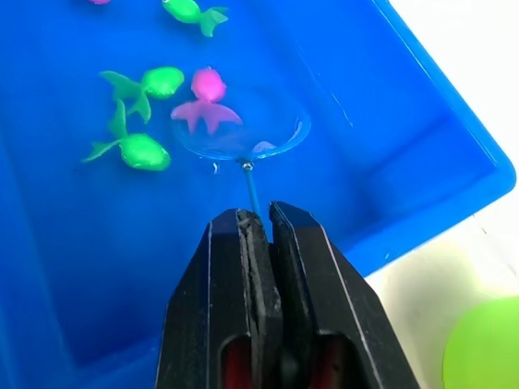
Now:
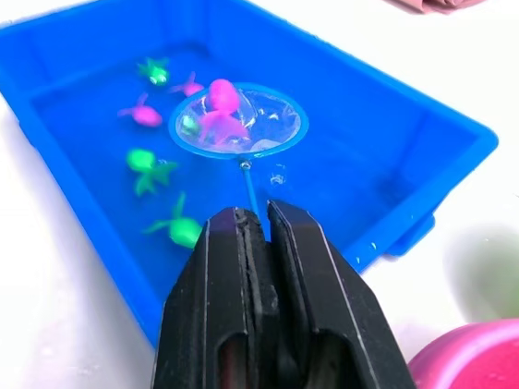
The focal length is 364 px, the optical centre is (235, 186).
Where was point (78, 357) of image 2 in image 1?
out of view
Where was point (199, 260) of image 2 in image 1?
on the gripper
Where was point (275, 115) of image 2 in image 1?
moved
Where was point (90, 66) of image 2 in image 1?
out of view
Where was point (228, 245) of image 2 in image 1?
on the gripper
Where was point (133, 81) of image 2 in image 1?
out of view
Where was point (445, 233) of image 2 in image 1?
hidden
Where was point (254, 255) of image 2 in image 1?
on the gripper
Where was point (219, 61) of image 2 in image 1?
out of view
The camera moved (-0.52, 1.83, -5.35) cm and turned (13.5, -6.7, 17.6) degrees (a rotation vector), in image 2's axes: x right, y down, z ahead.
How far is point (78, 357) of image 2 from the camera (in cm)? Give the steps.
In image 1: out of view, so can't triangulate
Estimated depth ≈ 20.4 cm
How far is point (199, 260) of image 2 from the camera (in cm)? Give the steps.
In image 1: it moves with the camera, so can't triangulate
Estimated depth ≈ 6.7 cm
